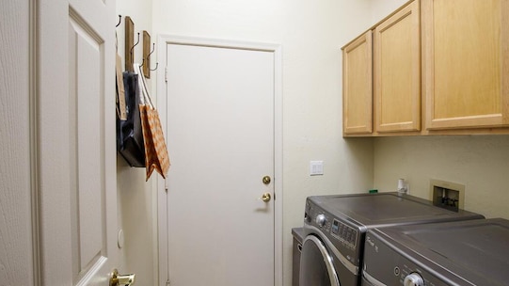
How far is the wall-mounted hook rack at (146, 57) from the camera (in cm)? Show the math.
Opposite edges: (146, 30), (146, 78)
Real size ≈ 30.3 cm
Size in pixels = 78 − 30 = 48 px
Focal length ≈ 260 px
Distance = focal length × real size / size in pixels = 260 × 30.3 / 48 = 164.1 cm
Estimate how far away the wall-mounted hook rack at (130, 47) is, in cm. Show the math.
Opposite edges: (129, 16), (129, 71)
Real size ≈ 26.4 cm
Size in pixels = 71 − 16 = 55 px
Distance = focal length × real size / size in pixels = 260 × 26.4 / 55 = 124.8 cm
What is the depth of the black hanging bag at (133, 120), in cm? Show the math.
Opposite edges: (124, 72), (132, 167)
Real size ≈ 38.3 cm
Size in pixels = √((132 − 124)² + (167 − 72)²) = 95 px
Distance = focal length × real size / size in pixels = 260 × 38.3 / 95 = 104.8 cm
